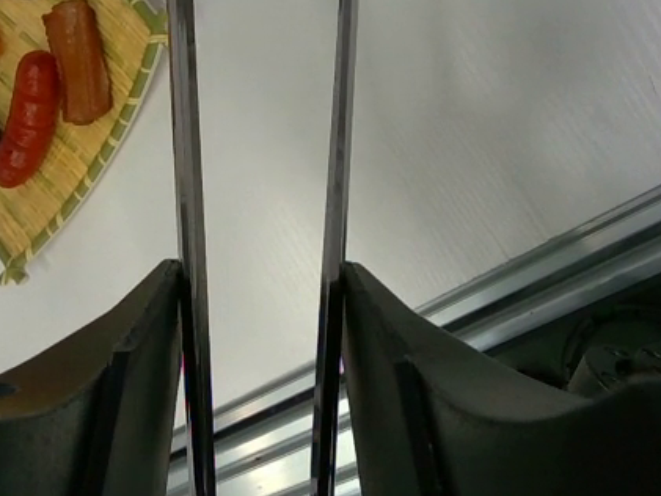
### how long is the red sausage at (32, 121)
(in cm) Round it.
9 centimetres

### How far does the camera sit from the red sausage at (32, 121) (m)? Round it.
0.39 metres

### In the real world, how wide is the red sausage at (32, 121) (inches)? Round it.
1 inch

